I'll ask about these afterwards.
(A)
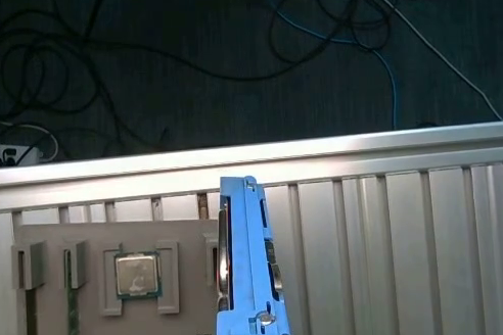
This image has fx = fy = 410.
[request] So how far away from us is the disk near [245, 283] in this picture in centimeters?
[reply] Its depth is about 15.5 cm.
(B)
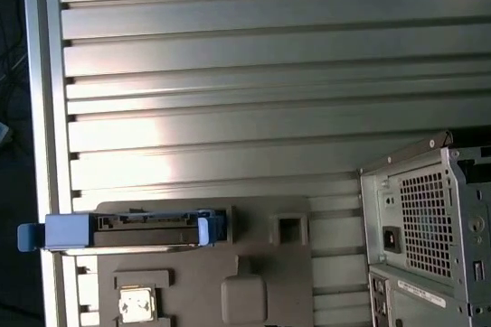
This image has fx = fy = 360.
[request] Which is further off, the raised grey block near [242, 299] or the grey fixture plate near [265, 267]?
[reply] That's the grey fixture plate.
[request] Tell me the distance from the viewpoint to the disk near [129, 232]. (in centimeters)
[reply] It's 21.7 cm away.
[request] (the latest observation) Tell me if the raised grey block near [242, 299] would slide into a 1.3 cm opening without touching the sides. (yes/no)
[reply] No.
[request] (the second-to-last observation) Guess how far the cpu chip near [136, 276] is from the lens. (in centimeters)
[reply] Depth: 33.0 cm.
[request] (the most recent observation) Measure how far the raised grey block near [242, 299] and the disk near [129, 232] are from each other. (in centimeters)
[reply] About 8.2 cm.
